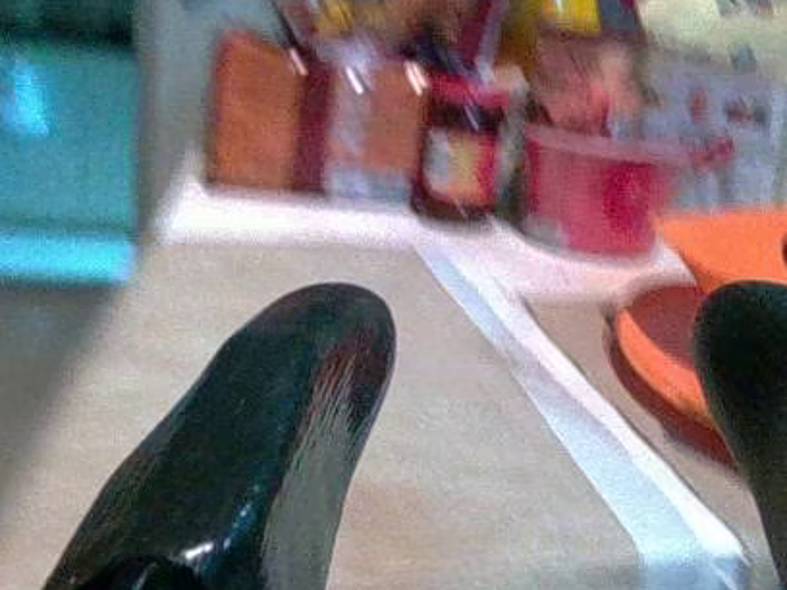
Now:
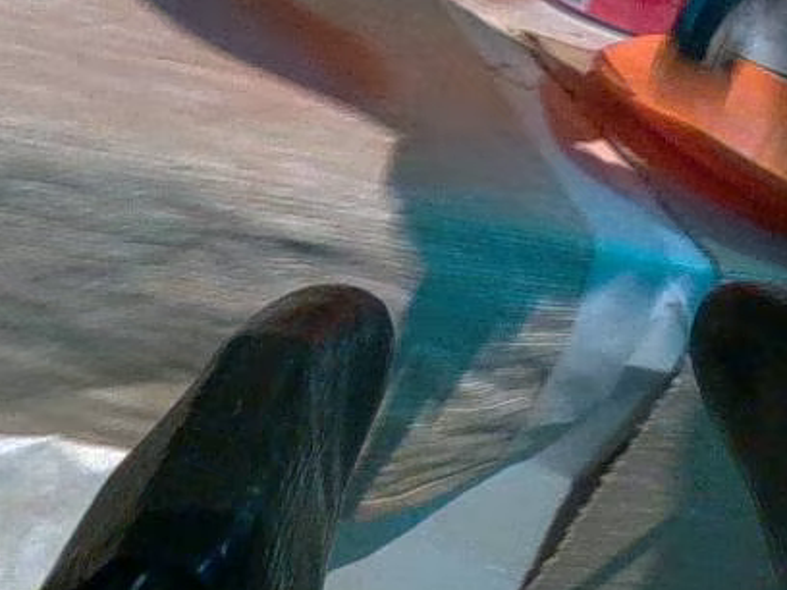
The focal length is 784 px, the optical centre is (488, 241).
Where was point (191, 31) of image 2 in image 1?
hidden
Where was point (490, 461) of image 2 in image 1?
out of view
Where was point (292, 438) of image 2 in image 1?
on the gripper
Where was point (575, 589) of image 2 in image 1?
out of view
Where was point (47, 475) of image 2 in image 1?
out of view
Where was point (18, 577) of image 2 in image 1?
out of view
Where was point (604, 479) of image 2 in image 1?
out of view
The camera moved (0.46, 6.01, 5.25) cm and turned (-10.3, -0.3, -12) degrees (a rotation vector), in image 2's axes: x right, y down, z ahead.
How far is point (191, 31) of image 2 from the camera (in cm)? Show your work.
Same point in image 1: hidden, so can't triangulate
Depth by eye ≈ 23.0 cm
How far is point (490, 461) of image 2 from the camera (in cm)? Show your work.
Same point in image 1: out of view, so can't triangulate
Depth by eye ≈ 22.9 cm
